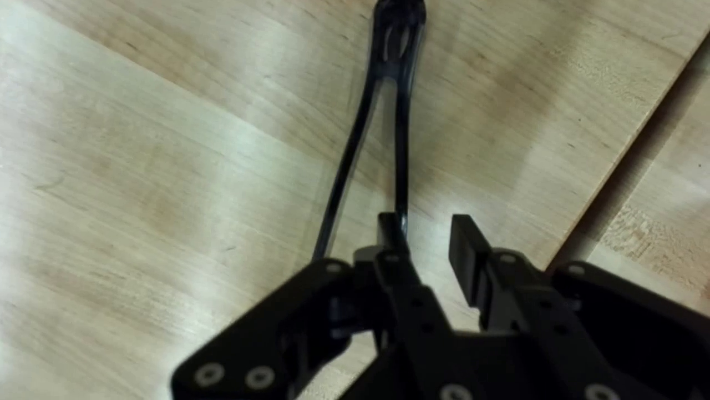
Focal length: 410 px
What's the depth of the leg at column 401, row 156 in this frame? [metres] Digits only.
0.220

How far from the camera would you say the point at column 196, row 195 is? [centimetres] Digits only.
22.9

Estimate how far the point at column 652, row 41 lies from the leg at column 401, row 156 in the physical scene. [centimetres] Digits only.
14.1

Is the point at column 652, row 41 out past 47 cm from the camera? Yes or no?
No

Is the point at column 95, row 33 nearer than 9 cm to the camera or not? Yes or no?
No

